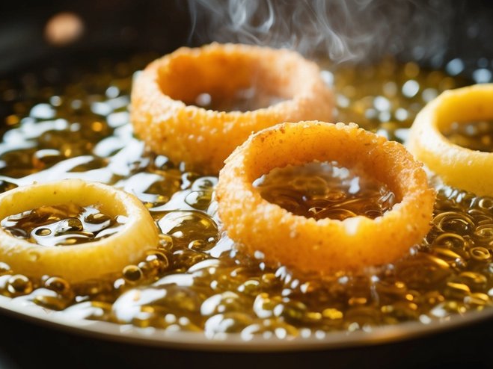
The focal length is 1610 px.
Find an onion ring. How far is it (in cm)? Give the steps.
Pixel: (325, 232)
Opposite edges: (215, 193), (432, 208)
Size in pixels = √((432 - 215)² + (208 - 193)²) = 218 px
Actual size ≈ 7.8 cm
Distance = focal length × actual size / size in pixels = 1610 × 7.8 / 218 = 57.6 cm
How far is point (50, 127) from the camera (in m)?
0.66
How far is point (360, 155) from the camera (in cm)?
60.9
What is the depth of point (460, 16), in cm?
71.1
